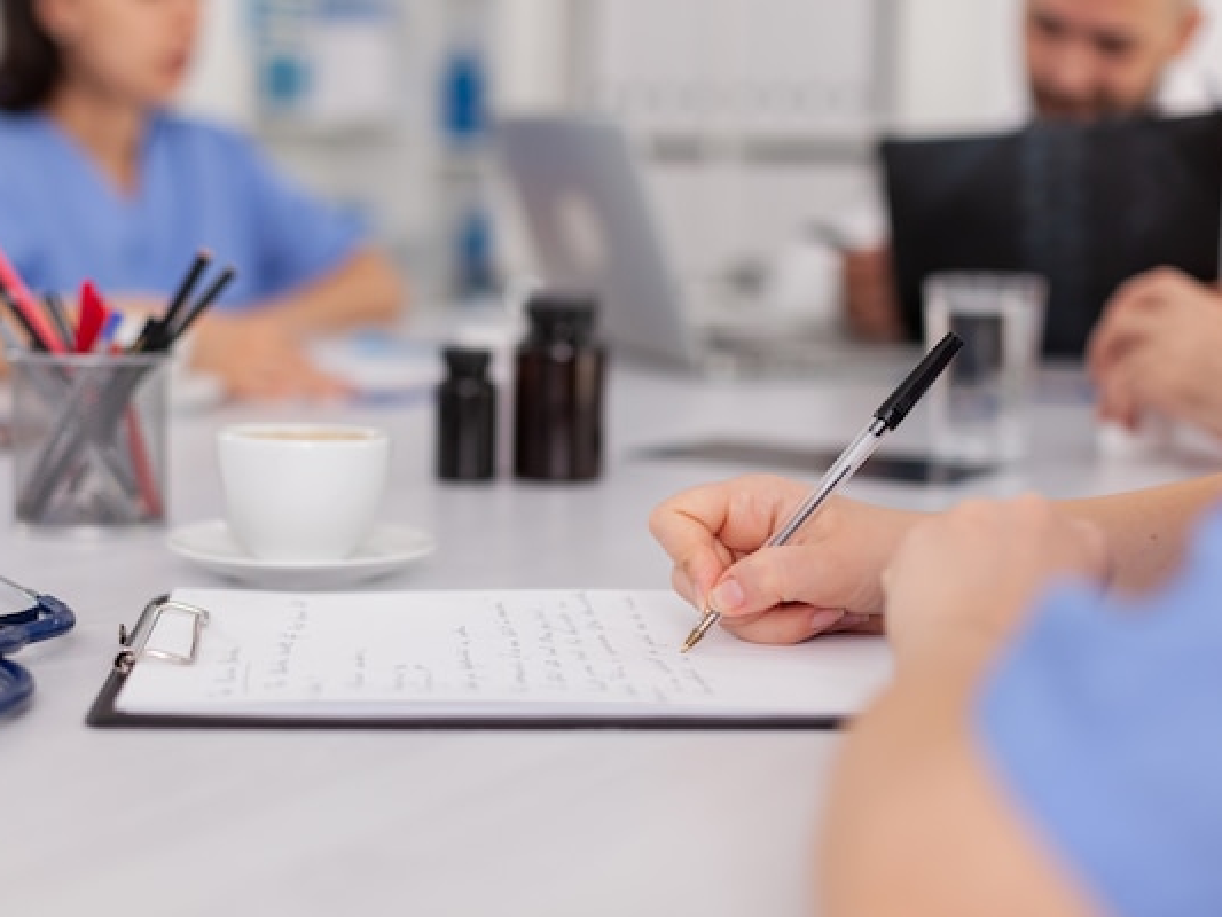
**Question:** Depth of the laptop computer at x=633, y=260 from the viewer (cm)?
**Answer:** 203.3 centimeters

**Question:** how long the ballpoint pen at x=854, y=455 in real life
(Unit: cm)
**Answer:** 16.6 centimeters

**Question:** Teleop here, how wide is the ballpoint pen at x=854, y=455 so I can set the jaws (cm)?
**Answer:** 0.8 centimeters

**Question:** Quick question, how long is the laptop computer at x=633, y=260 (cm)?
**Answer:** 34.6 centimeters

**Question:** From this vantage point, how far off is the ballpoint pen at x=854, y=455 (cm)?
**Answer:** 106.7 centimeters

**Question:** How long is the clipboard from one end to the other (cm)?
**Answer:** 28.4 centimeters

